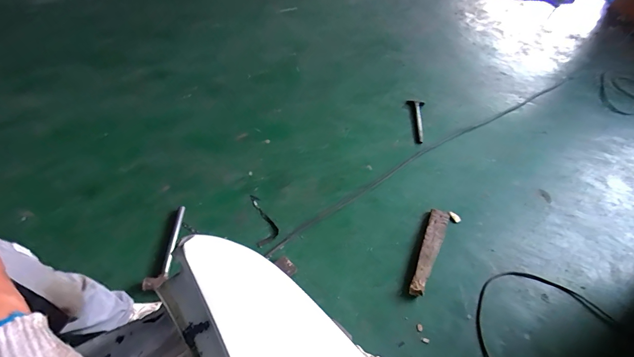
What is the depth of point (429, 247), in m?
1.25
